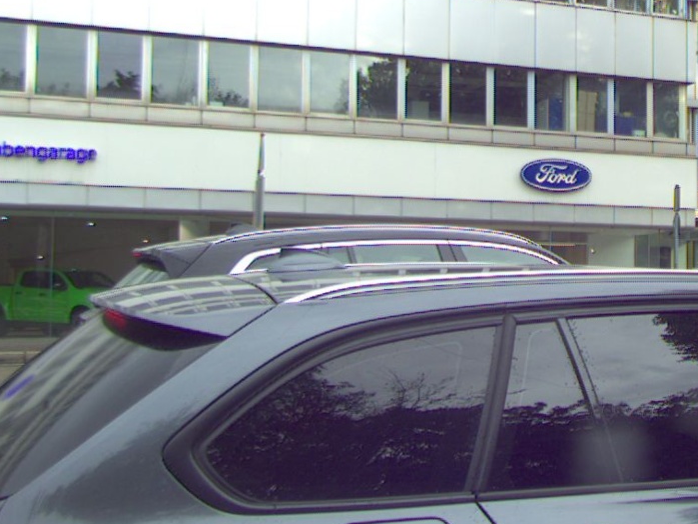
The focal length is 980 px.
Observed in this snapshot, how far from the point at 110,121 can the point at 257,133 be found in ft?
14.4

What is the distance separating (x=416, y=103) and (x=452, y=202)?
386cm

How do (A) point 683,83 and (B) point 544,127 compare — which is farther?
(A) point 683,83

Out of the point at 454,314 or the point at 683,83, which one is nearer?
the point at 454,314

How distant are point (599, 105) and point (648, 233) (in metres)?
5.47

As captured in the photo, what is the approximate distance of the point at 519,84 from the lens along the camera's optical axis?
100.0ft

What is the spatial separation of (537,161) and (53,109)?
12.0 m

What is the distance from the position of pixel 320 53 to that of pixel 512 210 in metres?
7.08

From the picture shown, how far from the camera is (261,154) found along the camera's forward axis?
25.1 m

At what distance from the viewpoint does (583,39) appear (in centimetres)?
2688

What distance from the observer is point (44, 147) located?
2404cm

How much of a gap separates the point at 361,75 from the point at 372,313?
27240 mm

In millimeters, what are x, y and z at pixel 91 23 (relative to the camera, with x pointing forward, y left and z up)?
(24665, 5909, 5416)

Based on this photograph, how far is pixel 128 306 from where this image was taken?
2177mm

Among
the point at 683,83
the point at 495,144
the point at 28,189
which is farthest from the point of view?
the point at 683,83

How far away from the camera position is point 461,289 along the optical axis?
2.20 m

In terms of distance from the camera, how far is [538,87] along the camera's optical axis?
28839 millimetres

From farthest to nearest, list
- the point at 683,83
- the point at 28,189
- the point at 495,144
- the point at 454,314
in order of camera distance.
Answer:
the point at 683,83 > the point at 495,144 > the point at 28,189 > the point at 454,314

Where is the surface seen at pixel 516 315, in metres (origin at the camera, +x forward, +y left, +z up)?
(2.19, -0.38, -0.12)

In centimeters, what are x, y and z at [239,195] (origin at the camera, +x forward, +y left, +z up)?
(2501, 256, 156)

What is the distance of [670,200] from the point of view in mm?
23962

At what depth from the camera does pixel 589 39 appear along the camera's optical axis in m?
26.9
